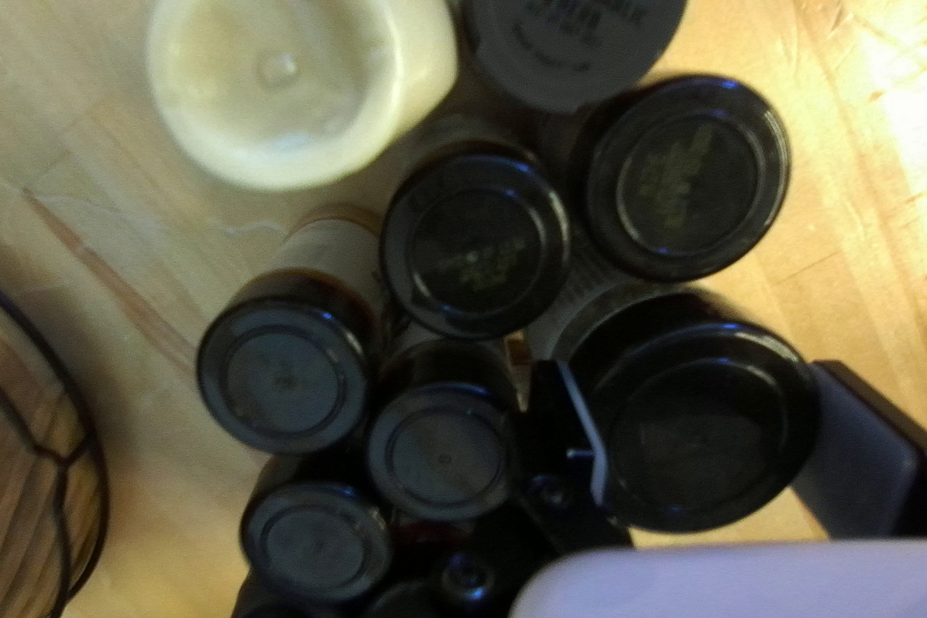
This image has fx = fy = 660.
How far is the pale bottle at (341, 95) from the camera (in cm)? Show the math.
Actual size ≈ 5.0 cm
Endpoints: (153, 95), (445, 95)
Apparent size = 445 - 153 = 292 px
Depth = focal length × actual size / apparent size = 660 × 5.0 / 292 = 11.3 cm
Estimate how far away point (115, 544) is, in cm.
32.5
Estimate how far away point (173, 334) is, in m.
0.28
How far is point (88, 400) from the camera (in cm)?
29.1
